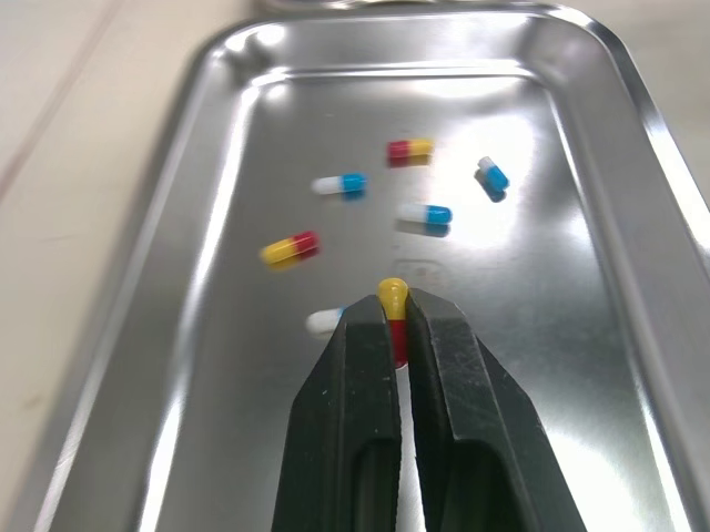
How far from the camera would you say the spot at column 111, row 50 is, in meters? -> 0.269 meters
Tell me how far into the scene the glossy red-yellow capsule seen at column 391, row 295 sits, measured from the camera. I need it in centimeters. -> 10.1 centimeters
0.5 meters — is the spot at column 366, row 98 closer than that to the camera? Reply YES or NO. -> YES
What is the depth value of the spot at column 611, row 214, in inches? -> 6.7 inches
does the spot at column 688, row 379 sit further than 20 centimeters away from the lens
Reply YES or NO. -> NO
